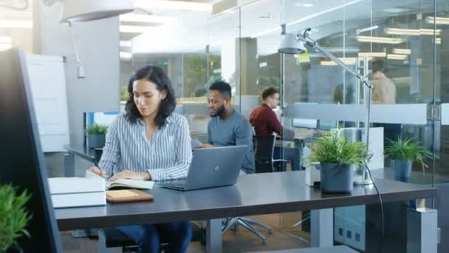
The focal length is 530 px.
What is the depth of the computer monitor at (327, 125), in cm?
441.8
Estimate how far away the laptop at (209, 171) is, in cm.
206.8
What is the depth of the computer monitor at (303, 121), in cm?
481.2
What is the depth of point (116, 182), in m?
2.08
